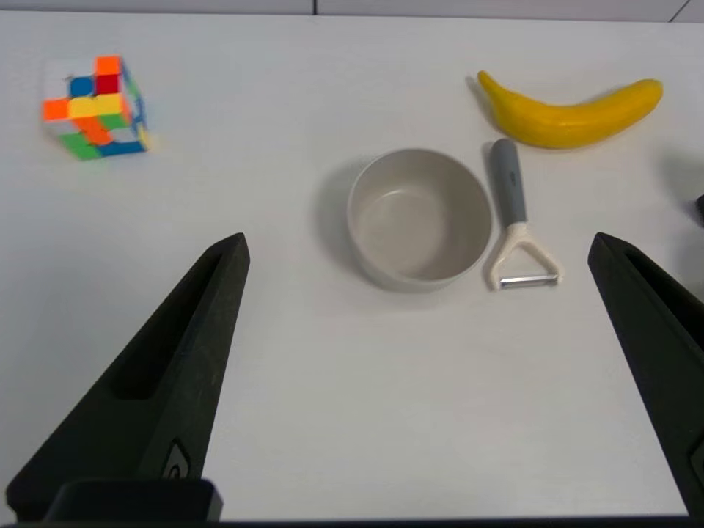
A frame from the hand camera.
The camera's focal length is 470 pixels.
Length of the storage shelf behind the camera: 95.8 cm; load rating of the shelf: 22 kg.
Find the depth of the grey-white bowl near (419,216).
413 millimeters.
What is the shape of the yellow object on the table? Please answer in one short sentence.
The yellow object is elongated and curved.
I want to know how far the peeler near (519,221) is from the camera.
407 millimeters.
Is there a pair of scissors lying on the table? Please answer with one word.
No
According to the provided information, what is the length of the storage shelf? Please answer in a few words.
95.8 cm
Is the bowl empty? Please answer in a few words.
Yes, it is empty.
